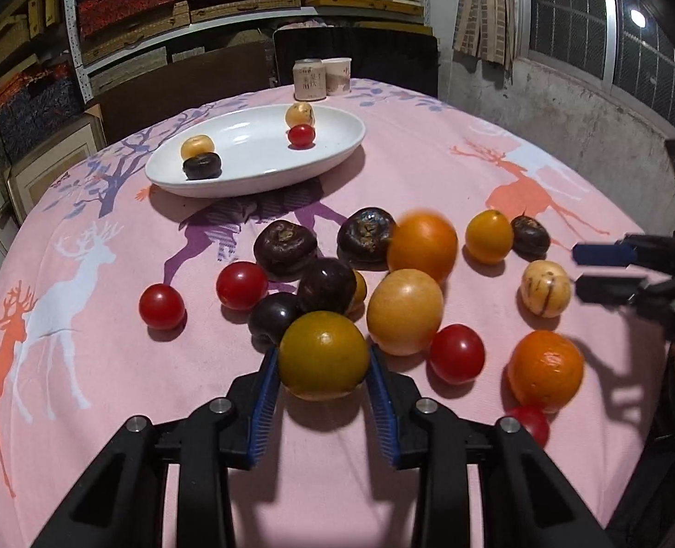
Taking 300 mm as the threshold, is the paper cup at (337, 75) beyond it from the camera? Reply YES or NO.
YES

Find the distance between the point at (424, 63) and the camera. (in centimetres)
Around 130.9 cm.

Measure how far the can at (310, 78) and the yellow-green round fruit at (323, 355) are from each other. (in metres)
Estimated: 0.558 m.

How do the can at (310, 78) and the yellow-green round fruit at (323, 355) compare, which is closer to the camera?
The yellow-green round fruit is closer.

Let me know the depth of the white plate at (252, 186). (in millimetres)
217 mm, roughly.

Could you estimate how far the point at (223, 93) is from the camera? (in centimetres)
Roughly 106.6 cm from the viewpoint.

